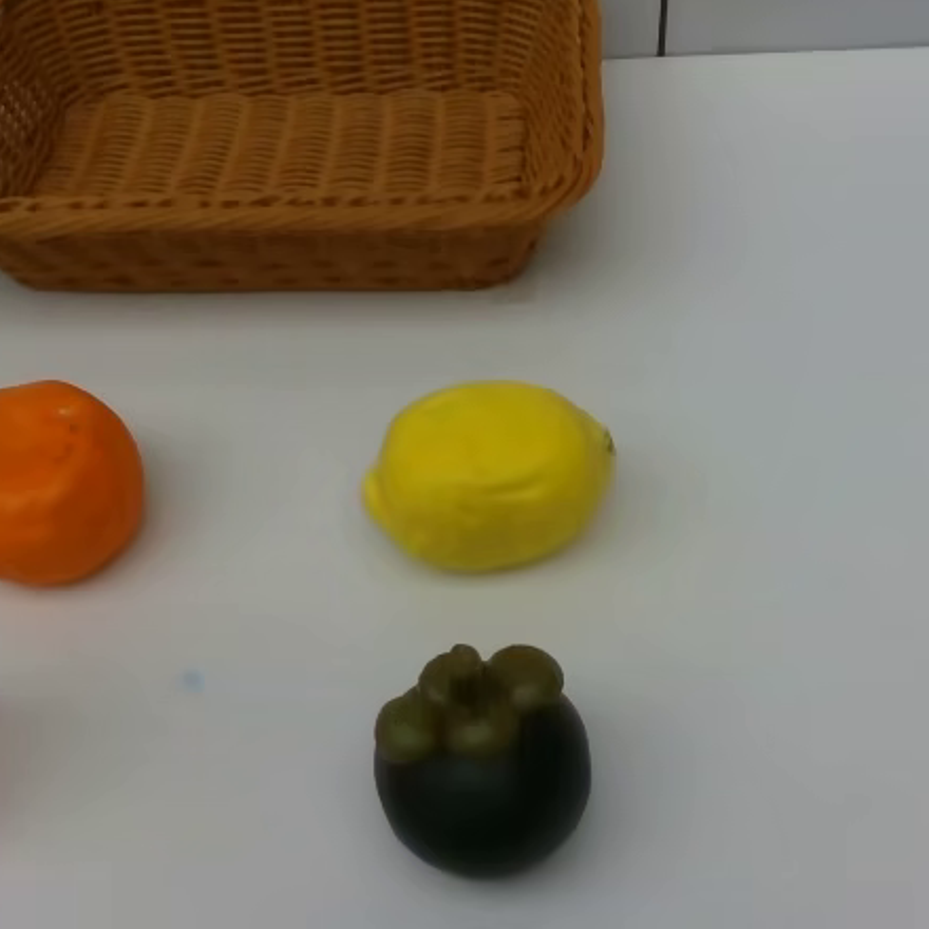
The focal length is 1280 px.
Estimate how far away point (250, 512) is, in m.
0.485
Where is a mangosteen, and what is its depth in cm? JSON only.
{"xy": [484, 759], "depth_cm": 35.6}
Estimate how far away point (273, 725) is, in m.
0.423
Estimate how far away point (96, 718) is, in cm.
43.0
